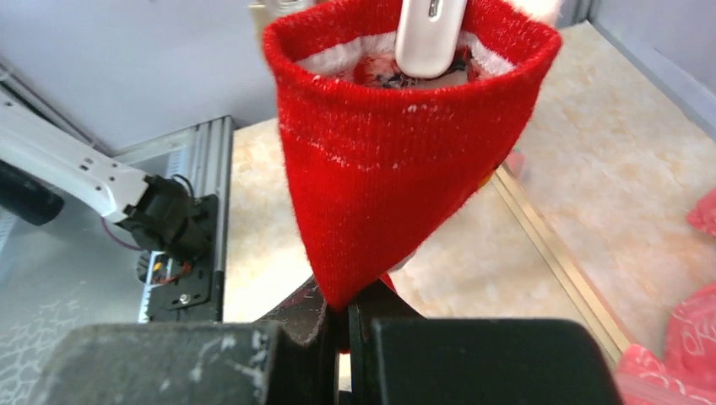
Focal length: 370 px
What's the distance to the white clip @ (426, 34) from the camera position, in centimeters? roughly 8.7 cm
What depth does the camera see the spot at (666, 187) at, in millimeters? roughly 459 mm
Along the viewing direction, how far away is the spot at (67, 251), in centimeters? roughly 65.0 cm
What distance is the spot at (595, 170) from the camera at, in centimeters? roughly 49.5 cm
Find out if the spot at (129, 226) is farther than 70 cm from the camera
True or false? false
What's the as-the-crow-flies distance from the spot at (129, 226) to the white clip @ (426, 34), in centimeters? roughly 49.1 cm
